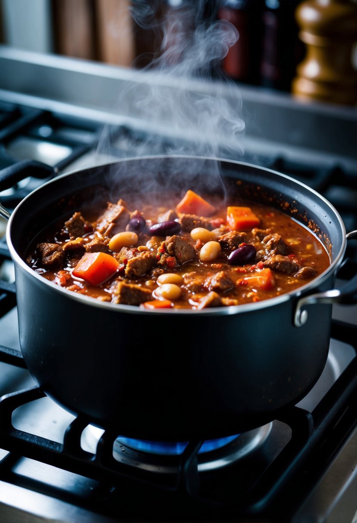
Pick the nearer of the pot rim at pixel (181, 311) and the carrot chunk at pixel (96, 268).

pot rim

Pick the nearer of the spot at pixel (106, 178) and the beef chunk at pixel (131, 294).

beef chunk at pixel (131, 294)

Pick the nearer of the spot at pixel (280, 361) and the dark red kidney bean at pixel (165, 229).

spot at pixel (280, 361)

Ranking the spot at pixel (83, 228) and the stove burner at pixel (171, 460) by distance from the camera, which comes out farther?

spot at pixel (83, 228)

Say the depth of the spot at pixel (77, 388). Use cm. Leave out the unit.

59

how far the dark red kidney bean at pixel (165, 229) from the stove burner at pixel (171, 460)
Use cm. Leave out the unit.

18

